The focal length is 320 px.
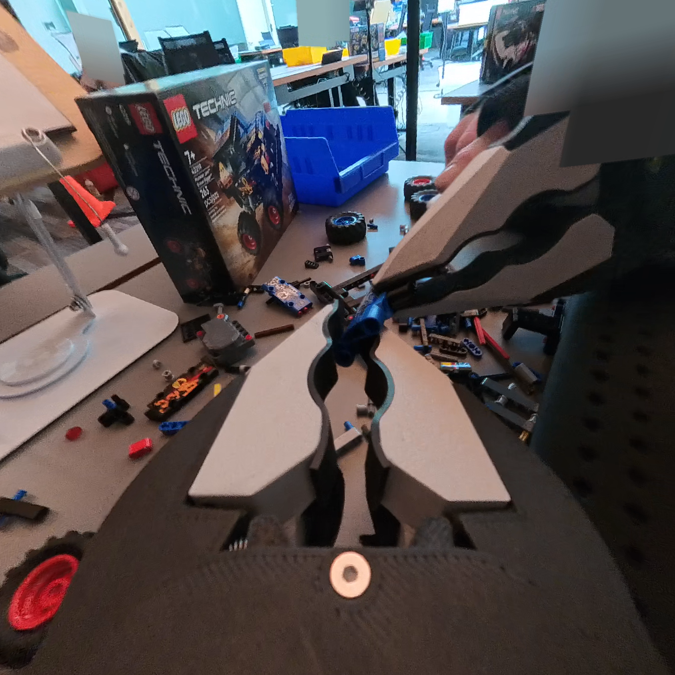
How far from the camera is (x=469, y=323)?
284 millimetres

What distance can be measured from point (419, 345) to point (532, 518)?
0.225m

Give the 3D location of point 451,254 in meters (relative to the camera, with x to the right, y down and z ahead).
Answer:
(0.043, -0.031, 0.119)

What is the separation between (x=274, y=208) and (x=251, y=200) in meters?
0.065

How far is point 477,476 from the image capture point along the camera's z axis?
65 mm

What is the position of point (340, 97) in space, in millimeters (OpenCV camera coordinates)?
(36, -2095, 2928)

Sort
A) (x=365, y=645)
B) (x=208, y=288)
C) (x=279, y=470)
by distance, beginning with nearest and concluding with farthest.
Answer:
(x=365, y=645) < (x=279, y=470) < (x=208, y=288)

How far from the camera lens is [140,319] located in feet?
1.216

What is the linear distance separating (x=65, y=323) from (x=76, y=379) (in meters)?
0.112

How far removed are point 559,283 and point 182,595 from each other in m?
0.162

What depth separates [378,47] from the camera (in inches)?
106.54

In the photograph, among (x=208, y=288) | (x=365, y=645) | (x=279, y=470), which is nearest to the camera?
(x=365, y=645)

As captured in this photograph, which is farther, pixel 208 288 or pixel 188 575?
pixel 208 288

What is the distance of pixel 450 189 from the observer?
0.400 ft

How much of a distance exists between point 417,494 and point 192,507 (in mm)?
44

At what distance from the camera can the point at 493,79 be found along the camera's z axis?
152.4 cm

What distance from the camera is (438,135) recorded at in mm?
3442

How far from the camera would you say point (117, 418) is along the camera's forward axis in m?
0.267

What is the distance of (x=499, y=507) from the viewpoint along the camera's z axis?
6.0 cm

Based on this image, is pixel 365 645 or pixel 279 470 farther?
pixel 279 470

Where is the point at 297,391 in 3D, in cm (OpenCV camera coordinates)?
(-1.1, 1.5, 9.0)

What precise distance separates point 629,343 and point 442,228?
0.700 ft

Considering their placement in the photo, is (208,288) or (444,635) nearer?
(444,635)
